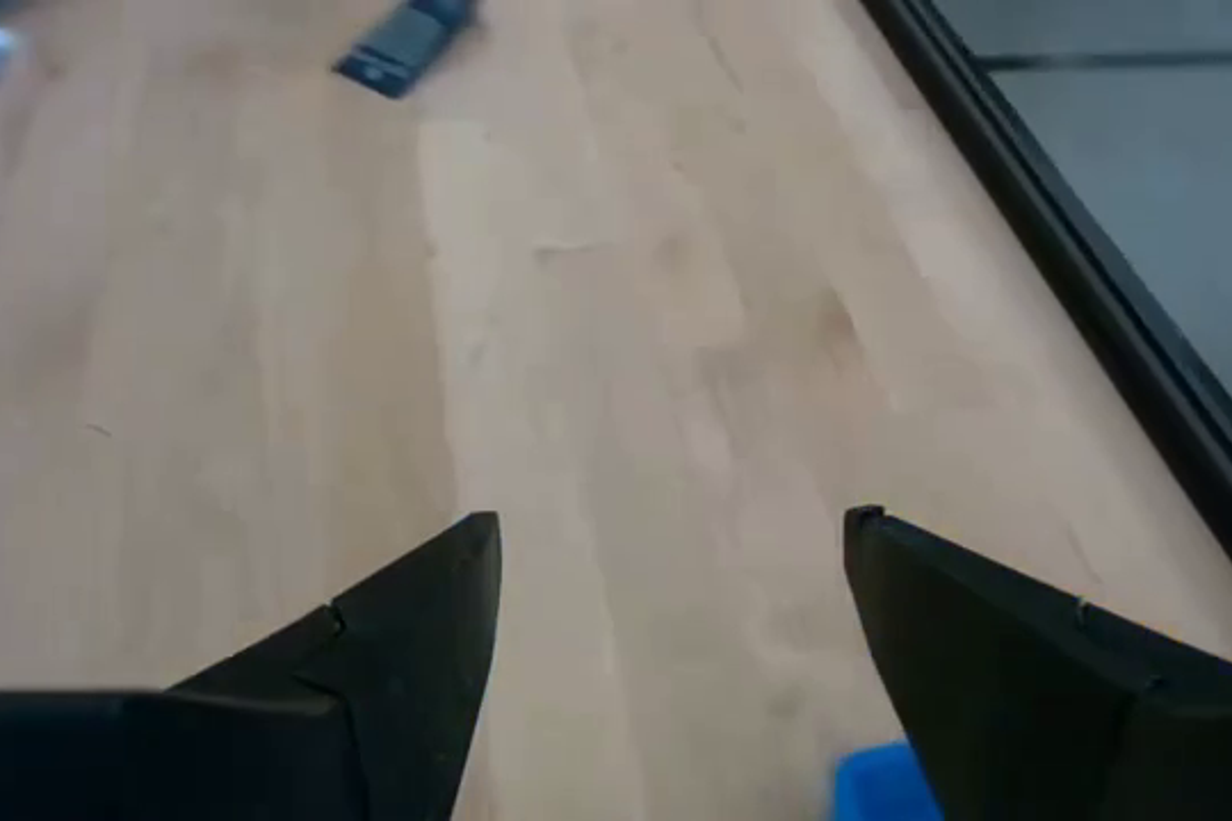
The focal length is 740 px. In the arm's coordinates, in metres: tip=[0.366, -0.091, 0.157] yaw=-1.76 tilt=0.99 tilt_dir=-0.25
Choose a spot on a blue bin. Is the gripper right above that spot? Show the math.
Blue bin: at (900, 785)
Going straight down, the gripper lands at: (594, 756)
Offset right in the picture ≈ 0.077 m
Offset up in the picture ≈ -0.016 m
Picture right, in the arm's axes = (cos(yaw), sin(yaw)) = (cos(-1.76), sin(-1.76)) = (-0.188, -0.982)
Picture up, in the arm's axes = (-sin(yaw), cos(yaw)) = (0.982, -0.188)
Move = offset right × picture right + offset up × picture up = 0.077 × (-0.188, -0.982) + (-0.016) × (0.982, -0.188) = (-0.030, -0.073) m
Goal = tip + move = (0.366, -0.091) + (-0.030, -0.073) = (0.336, -0.164) m
Length of the move = √((-0.030)² + (-0.073)²) = 0.079 m
Lined up (within 0.02 m)? 0.079 ≥ 0.02, so no
